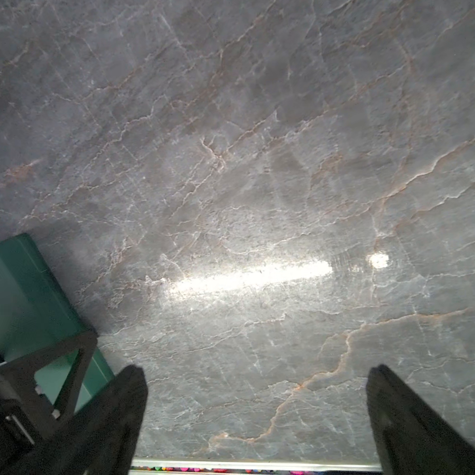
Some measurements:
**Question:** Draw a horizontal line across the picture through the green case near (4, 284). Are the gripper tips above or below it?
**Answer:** below

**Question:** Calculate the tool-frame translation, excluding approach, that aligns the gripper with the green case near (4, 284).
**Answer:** left: 195 millimetres, down: 39 millimetres

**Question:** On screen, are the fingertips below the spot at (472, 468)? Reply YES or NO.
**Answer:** NO

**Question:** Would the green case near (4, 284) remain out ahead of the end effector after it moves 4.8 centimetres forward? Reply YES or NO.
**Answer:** YES

